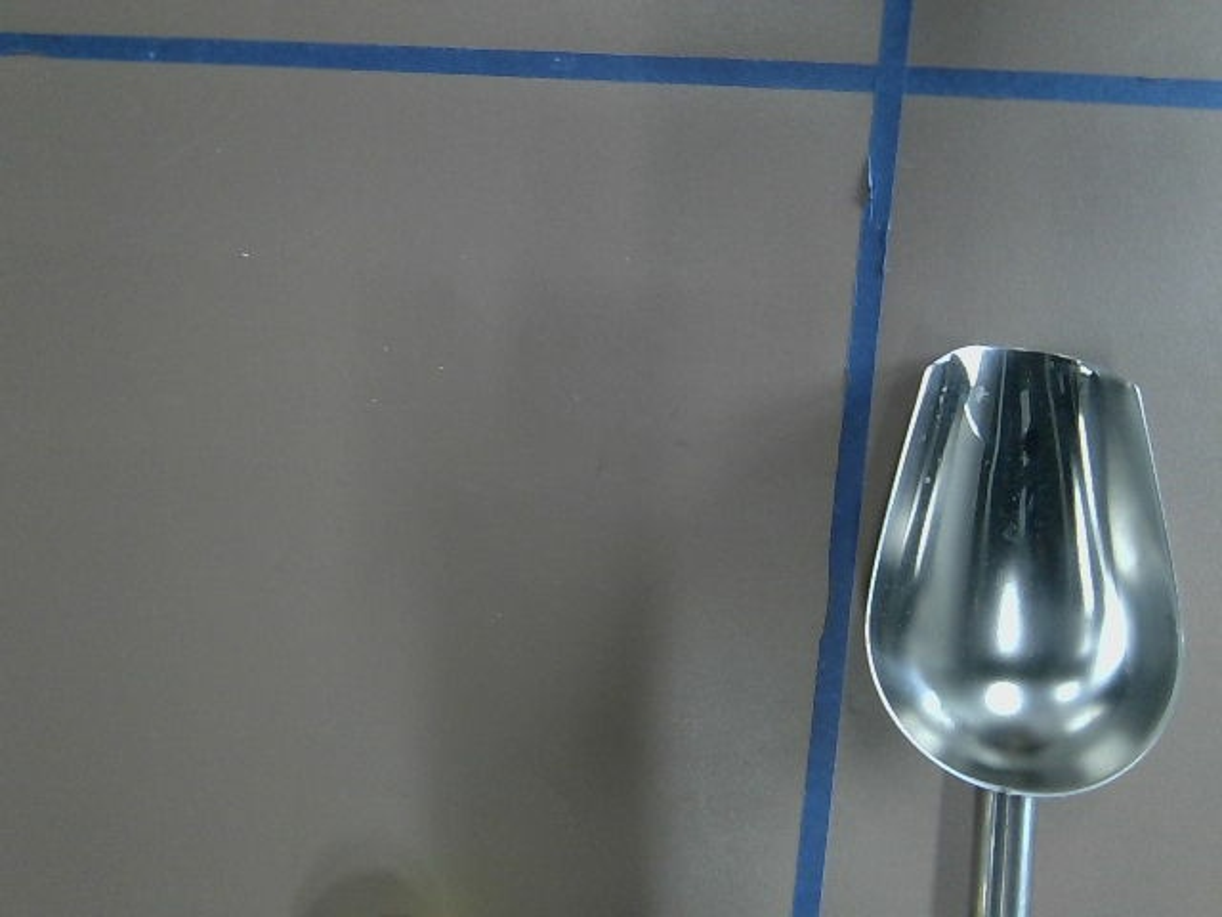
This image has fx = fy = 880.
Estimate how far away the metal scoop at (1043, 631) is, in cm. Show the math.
Real span ≈ 10.0 cm
Edge pixels: (867, 631), (1179, 631)
Apparent span = 1179 - 867 = 312 px
Depth = focal length * real span / apparent span = 880 * 10.0 / 312 = 28.2 cm
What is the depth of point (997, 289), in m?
0.32
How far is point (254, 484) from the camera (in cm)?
35.0
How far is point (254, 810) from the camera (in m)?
0.35
